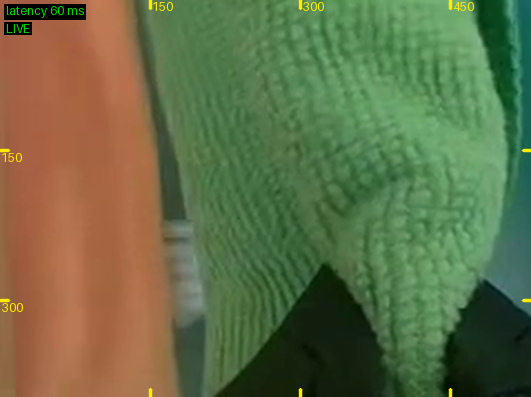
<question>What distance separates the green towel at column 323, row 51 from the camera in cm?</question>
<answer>9.9</answer>
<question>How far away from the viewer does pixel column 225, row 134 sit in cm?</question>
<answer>11.9</answer>
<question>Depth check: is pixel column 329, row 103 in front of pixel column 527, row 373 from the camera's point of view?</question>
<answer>no</answer>
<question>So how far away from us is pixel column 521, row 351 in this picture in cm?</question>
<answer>7.0</answer>
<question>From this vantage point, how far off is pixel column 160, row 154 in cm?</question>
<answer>16.8</answer>
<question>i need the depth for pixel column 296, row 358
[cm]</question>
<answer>7.0</answer>
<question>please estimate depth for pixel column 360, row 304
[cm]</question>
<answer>8.2</answer>
